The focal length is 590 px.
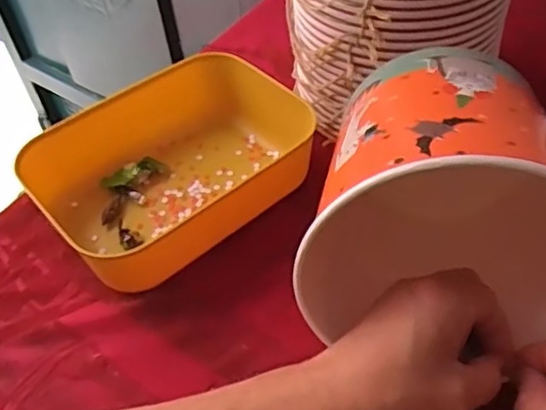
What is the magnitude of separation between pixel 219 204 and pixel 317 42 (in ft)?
0.479

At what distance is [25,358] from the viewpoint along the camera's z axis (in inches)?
15.02

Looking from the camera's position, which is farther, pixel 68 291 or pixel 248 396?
pixel 68 291

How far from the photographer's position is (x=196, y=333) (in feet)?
1.249

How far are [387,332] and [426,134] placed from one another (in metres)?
0.097

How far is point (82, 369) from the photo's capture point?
373 millimetres

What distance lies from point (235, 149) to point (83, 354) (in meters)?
0.198

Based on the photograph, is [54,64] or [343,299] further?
[54,64]

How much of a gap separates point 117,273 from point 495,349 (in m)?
0.228

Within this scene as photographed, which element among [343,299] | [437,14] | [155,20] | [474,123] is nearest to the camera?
[474,123]

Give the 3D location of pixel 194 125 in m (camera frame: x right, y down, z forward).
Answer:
(-0.067, -0.068, 0.512)

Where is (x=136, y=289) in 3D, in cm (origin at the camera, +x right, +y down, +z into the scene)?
(-8.9, 5.5, 39.5)

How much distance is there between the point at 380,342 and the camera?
28.5 cm

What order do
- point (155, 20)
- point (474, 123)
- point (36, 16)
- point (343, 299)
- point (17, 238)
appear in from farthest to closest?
point (36, 16) → point (155, 20) → point (17, 238) → point (343, 299) → point (474, 123)

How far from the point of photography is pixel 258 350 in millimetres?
370

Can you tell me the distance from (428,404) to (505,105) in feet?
0.491

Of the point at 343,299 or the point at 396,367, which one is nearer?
the point at 396,367

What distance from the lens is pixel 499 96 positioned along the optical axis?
298mm

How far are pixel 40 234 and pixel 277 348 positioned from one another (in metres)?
0.204

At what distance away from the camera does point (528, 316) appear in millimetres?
324

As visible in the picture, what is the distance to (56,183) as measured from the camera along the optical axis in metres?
0.452

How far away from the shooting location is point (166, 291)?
40.1 cm

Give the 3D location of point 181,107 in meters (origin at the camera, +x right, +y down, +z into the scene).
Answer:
(-0.076, -0.081, 0.496)
